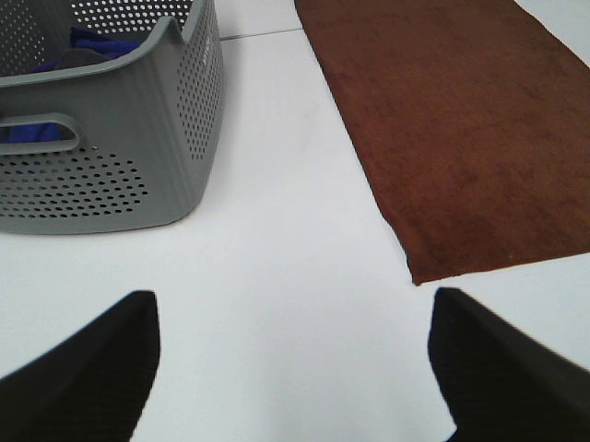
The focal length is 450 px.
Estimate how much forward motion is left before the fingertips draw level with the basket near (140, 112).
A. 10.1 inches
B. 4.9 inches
A.
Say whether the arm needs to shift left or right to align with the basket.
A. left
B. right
A.
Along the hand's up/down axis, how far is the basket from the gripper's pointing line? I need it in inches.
0.4 inches up
